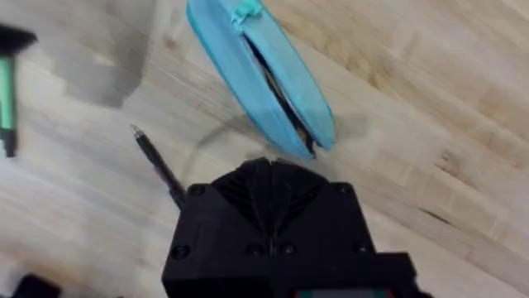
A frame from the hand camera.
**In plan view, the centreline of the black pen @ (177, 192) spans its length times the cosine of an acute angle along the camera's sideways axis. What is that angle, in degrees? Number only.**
61

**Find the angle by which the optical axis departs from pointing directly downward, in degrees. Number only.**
7

